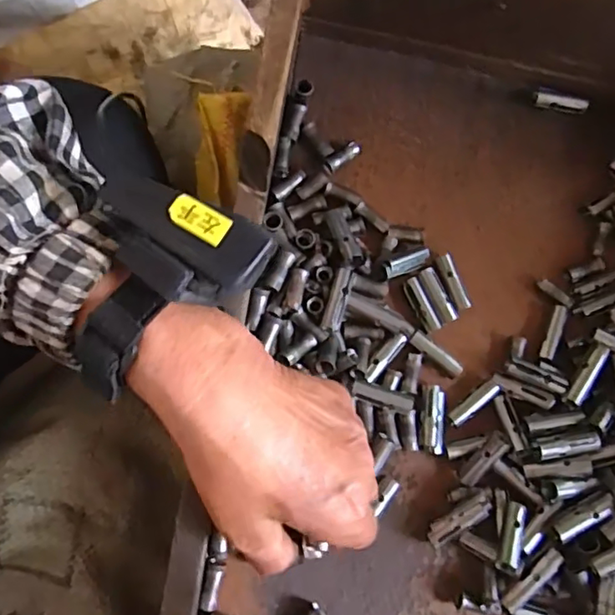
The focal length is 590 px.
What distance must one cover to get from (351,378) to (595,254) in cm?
18.7

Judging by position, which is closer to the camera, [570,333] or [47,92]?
[47,92]

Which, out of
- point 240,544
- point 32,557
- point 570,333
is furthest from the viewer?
point 570,333

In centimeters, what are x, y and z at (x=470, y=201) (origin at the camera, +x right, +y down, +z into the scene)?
(11.0, -7.2, 39.8)

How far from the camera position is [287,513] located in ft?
0.836

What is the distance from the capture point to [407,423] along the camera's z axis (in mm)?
351

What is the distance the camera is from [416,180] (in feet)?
1.291

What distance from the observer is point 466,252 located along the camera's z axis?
1.279 feet

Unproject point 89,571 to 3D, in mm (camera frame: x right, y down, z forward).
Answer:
(-119, 144, 320)

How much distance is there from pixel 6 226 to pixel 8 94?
6.6 centimetres

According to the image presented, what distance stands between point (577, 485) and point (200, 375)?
23.5 centimetres

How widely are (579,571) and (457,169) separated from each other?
0.256 meters

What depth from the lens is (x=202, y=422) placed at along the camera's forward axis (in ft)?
0.777

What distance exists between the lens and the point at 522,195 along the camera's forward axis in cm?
40.3

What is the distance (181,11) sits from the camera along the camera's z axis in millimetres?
589

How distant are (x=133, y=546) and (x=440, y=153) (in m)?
0.313

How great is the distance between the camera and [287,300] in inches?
13.32

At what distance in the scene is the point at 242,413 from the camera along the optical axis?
24.4cm

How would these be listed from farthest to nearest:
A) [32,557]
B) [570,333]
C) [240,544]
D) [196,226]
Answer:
[570,333]
[32,557]
[240,544]
[196,226]

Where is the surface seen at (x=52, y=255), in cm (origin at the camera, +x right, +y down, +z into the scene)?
(-10.3, -2.1, 23.8)

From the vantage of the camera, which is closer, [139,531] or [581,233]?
[139,531]

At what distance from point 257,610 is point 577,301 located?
0.894 ft

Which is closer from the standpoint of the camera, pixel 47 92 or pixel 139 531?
pixel 47 92
